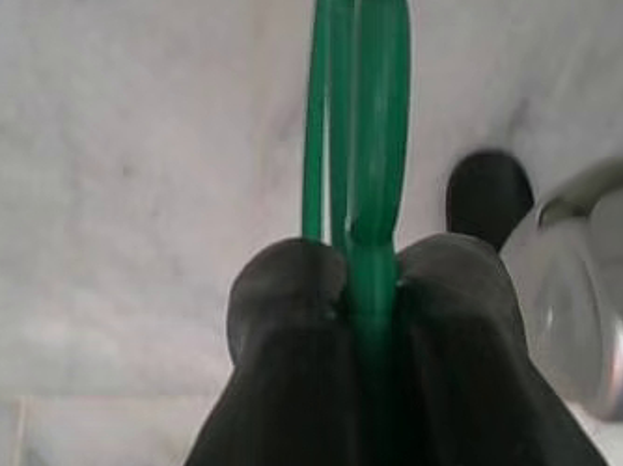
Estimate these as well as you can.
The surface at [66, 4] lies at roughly 64 cm from the camera.
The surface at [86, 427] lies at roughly 66 cm from the camera.
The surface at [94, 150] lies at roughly 65 cm from the camera.
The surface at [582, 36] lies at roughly 60 cm from the camera.
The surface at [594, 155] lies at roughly 61 cm from the camera.
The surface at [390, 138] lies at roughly 8 cm from the camera.
